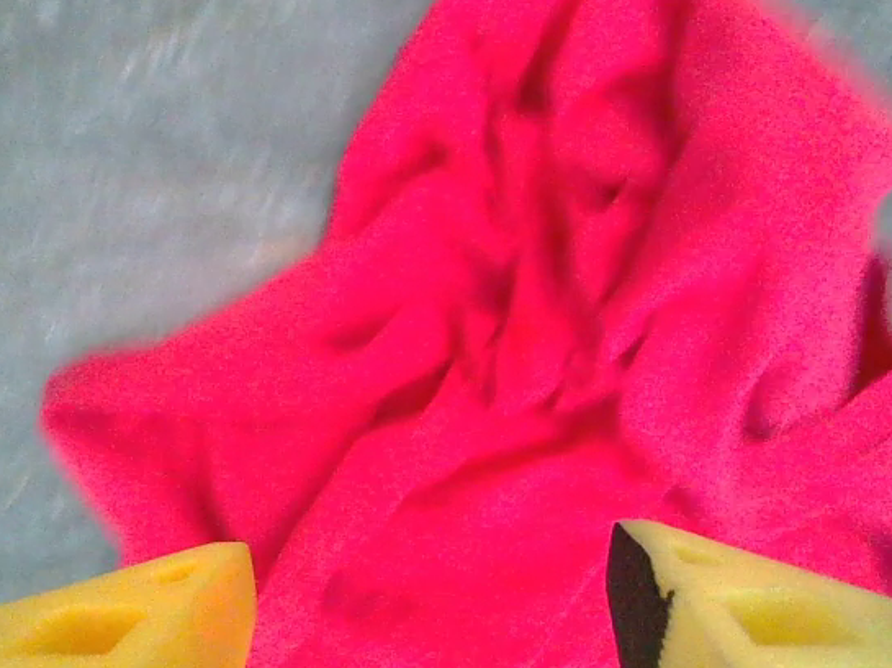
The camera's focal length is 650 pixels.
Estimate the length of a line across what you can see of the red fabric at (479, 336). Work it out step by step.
Real size ≈ 35.3 cm
Opposite edges: (52, 382), (883, 293)
Size in the image = √((883 - 52)² + (382 - 293)²) = 836 px
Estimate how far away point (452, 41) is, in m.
0.257
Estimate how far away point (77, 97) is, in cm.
23.7
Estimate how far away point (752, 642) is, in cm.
6.1
